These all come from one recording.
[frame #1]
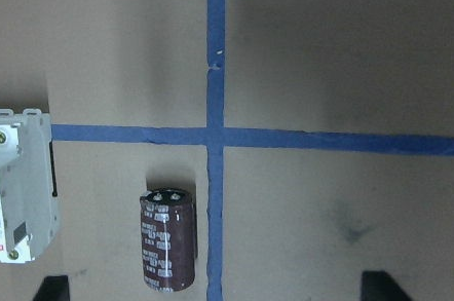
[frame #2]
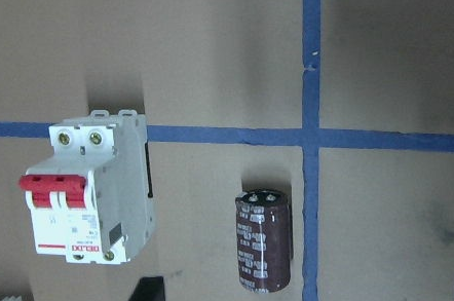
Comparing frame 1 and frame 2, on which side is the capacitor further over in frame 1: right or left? Left.
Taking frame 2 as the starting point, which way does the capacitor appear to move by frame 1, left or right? Left.
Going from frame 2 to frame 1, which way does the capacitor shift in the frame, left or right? Left.
